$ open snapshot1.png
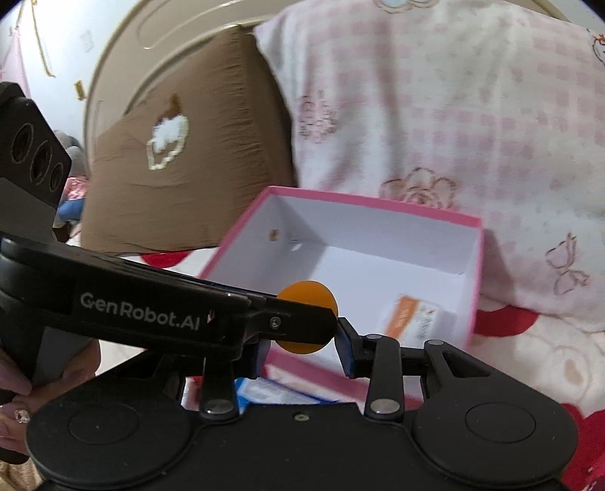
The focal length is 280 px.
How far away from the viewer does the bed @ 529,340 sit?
247 mm
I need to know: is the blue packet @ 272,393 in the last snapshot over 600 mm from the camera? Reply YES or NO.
NO
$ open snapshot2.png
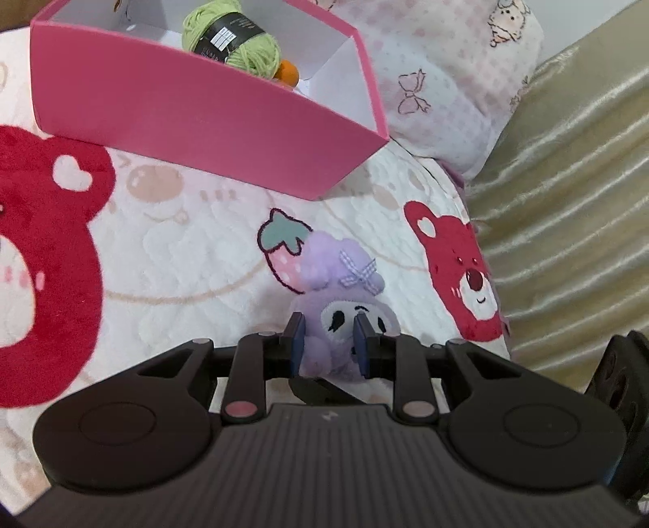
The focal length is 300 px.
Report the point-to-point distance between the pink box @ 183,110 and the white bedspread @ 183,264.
111 mm
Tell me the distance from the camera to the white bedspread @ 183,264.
204 mm
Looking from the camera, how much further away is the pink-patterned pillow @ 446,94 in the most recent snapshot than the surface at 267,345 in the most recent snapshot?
327 mm
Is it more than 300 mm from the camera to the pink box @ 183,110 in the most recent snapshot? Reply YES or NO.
NO
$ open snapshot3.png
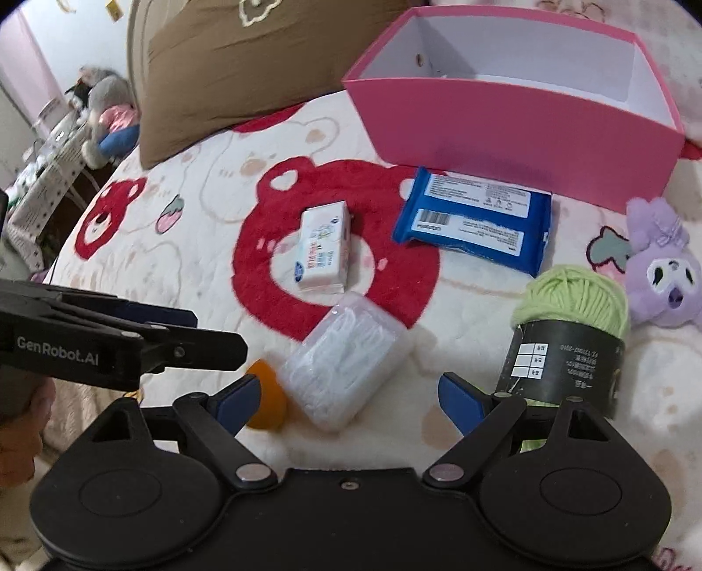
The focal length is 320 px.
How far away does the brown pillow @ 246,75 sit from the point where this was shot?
413 mm
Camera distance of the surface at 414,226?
258 mm
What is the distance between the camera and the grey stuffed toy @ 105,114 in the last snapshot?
768 mm
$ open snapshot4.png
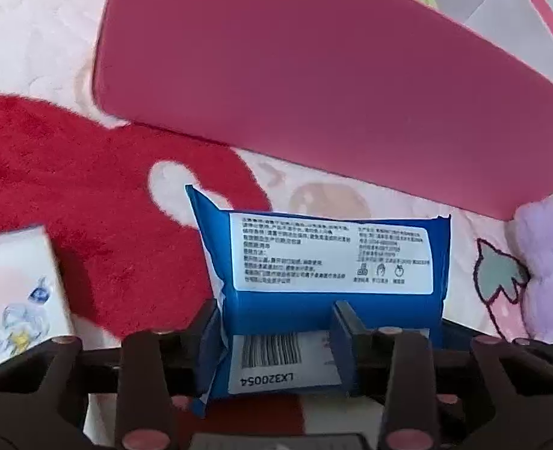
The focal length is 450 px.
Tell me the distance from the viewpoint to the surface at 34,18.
202 mm
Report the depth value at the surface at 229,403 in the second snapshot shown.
63 mm
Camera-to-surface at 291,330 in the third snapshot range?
271 mm
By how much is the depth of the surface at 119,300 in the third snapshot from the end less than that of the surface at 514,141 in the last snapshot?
47 mm
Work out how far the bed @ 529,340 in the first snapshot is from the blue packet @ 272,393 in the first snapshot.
316 mm
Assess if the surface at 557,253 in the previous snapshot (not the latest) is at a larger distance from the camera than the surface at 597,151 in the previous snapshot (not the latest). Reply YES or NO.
YES
